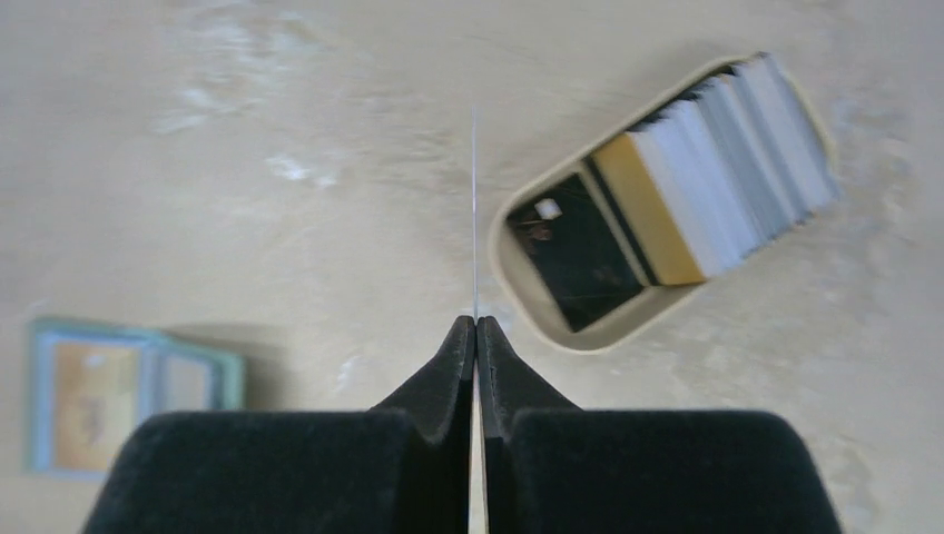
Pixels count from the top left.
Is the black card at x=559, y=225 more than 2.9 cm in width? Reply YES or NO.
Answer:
YES.
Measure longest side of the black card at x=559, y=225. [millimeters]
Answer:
Estimated 85 mm.
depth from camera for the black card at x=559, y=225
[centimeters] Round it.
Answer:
The depth is 30 cm.
